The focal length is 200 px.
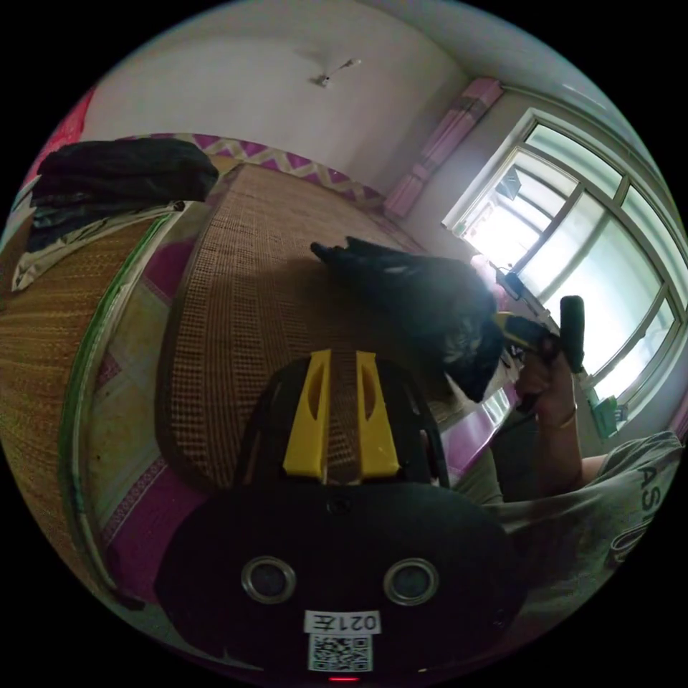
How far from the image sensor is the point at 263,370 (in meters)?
0.25

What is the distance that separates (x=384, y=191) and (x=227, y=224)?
89.69 inches

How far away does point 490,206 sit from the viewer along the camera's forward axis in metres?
1.50

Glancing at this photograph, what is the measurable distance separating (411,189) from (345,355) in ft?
8.04

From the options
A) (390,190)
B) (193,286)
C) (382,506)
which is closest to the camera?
(382,506)

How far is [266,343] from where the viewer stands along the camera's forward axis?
11.14 inches

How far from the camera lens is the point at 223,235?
39.4 centimetres

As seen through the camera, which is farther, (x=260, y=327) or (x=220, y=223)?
(x=220, y=223)

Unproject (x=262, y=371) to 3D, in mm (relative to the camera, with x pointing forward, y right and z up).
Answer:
(252, -114, -29)

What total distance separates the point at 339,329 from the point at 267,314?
13.6cm

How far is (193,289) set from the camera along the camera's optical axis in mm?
266

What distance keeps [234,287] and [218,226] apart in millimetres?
264

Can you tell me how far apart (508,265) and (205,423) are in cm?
222.8

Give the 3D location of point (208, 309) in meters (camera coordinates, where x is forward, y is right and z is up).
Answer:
(0.260, -0.213, 0.060)

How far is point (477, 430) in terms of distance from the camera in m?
0.42

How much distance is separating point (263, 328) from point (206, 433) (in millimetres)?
176

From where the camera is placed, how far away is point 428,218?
184.5 cm

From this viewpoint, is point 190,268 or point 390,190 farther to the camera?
point 390,190

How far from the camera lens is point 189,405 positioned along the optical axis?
0.573ft

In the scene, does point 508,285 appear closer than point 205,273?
No

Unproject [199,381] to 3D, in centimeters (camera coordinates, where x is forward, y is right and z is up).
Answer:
(19.7, -17.4, -3.7)

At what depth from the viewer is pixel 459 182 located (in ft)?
5.01

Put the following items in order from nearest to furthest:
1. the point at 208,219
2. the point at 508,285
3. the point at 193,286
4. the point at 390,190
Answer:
the point at 193,286
the point at 208,219
the point at 508,285
the point at 390,190
